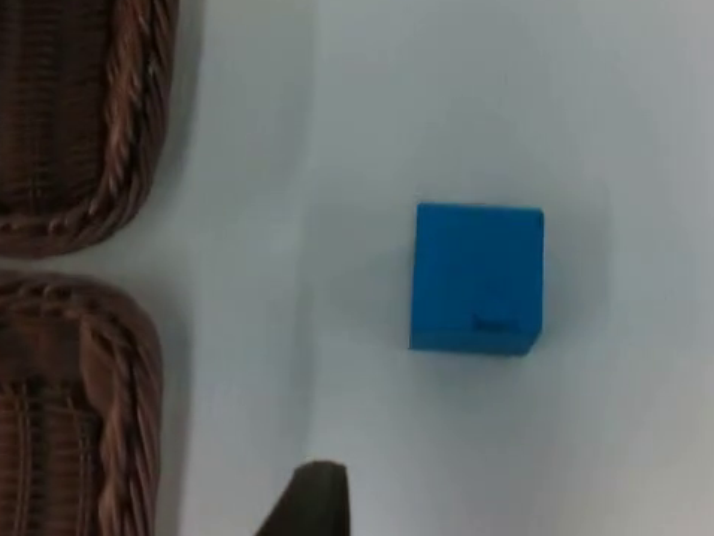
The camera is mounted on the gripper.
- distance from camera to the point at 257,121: 42 centimetres.
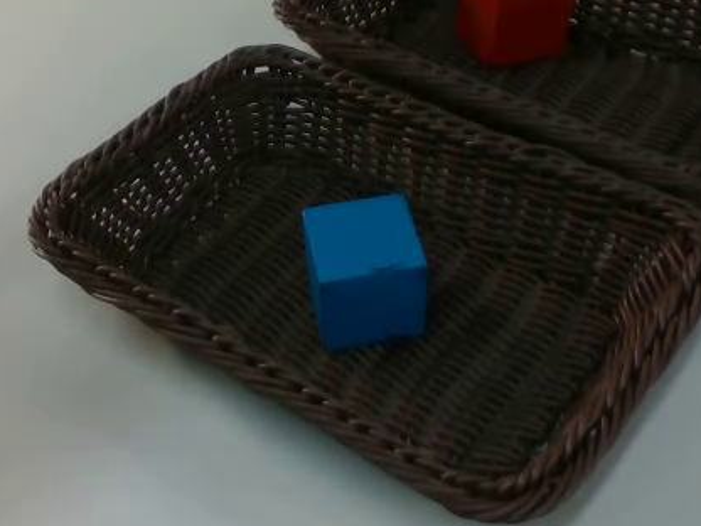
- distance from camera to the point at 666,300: 44 centimetres.
